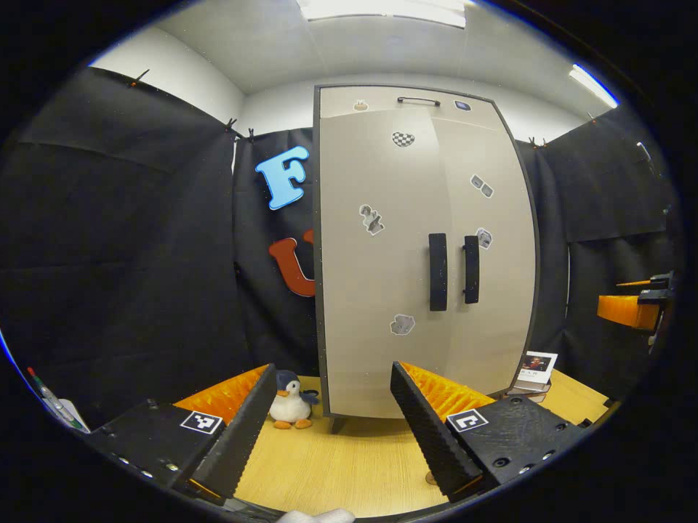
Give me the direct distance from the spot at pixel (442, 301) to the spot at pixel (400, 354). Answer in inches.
5.8 inches
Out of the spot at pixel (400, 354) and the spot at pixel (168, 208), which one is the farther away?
The spot at pixel (168, 208)
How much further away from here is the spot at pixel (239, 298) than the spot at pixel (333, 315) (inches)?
23.9 inches
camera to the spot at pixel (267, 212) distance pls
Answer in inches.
42.4 inches
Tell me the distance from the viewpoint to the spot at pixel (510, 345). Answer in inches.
17.3 inches
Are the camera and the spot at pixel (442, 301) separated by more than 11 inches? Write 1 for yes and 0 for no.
1
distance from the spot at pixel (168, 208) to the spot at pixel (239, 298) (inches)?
24.3 inches
